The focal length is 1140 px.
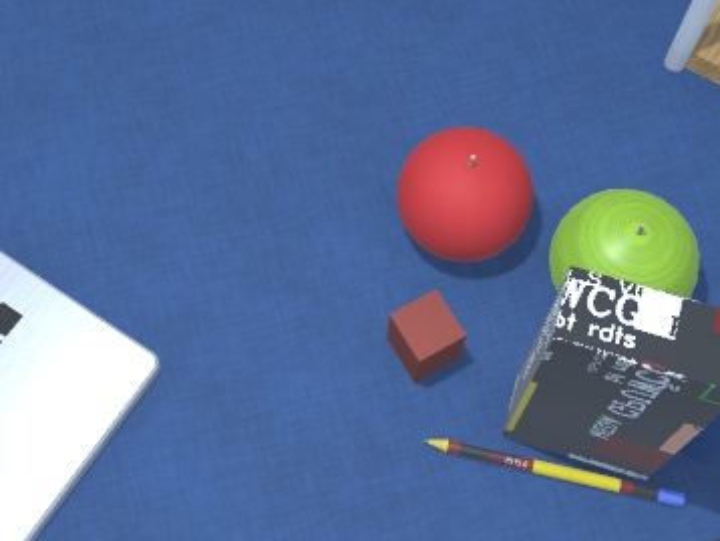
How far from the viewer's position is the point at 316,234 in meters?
0.71

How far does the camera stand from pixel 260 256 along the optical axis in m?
0.70

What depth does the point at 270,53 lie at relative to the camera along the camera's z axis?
2.480 feet

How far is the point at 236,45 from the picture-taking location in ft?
2.49

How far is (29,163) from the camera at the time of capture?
2.366 ft
